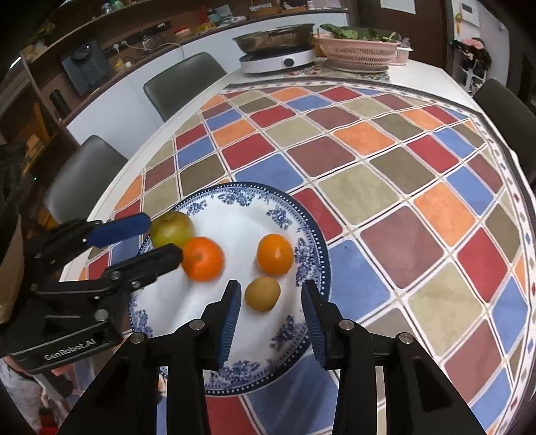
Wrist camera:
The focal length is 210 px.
- If a scanner bar swept this photo starting at its right side, which would it pass over later, the small brown fruit located at (262, 293) or the green apple?
= the green apple
- Looking from the camera, should the label 'the small brown fruit located at (262, 293) is on the right of the green apple' be rejected?
= no
